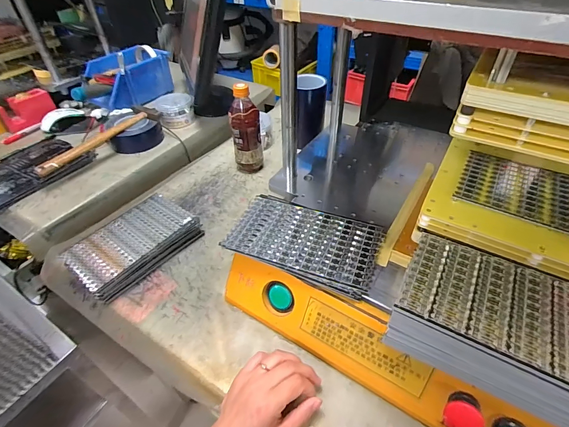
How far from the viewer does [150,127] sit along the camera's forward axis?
2.769 ft

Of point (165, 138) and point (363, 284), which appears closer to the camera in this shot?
point (363, 284)

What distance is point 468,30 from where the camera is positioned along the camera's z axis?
24.7 cm

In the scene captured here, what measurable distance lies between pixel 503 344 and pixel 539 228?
0.513ft

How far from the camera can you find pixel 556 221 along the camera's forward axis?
0.368m

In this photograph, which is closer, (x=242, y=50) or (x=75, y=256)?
(x=75, y=256)

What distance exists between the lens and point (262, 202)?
518 millimetres

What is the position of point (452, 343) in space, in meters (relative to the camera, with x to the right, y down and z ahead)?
(0.167, 0.130, 0.330)

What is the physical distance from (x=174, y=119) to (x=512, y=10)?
82.9 cm

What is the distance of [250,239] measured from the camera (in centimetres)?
46.0

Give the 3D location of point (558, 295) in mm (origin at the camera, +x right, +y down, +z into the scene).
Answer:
(269, 81, 326)

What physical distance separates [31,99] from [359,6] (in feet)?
3.505

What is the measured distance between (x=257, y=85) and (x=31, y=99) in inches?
26.52

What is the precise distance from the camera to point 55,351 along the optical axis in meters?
0.553

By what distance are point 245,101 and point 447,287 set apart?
19.91 inches

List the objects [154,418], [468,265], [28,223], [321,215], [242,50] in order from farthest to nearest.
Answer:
1. [242,50]
2. [154,418]
3. [28,223]
4. [321,215]
5. [468,265]

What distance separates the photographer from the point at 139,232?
0.567 metres

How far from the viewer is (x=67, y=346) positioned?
56.2 centimetres

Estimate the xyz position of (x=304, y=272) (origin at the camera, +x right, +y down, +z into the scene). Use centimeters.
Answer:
(2.6, 7.6, 41.8)

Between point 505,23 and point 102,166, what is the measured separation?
815mm

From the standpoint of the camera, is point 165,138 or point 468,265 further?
point 165,138

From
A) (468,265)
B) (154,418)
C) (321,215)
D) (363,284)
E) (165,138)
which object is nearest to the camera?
(468,265)

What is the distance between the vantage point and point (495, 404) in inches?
13.29
